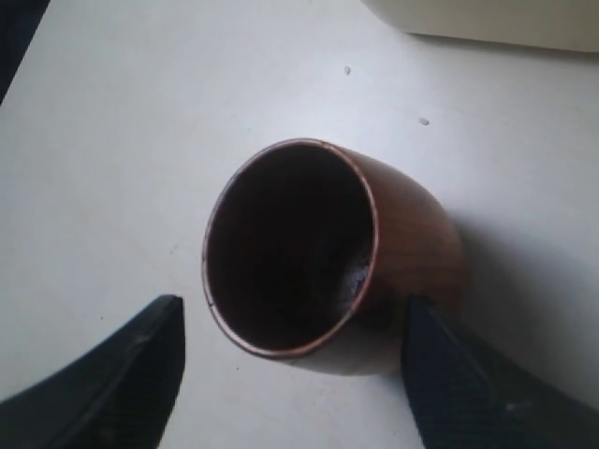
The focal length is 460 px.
Prompt: I'd like to know the width of the wooden cup seen at (323, 238). Report lengths in inches.
Response: 3.5 inches

Prompt: What's the depth to the wooden cup seen at (323, 238)? Report lengths in inches.
Response: 7.7 inches

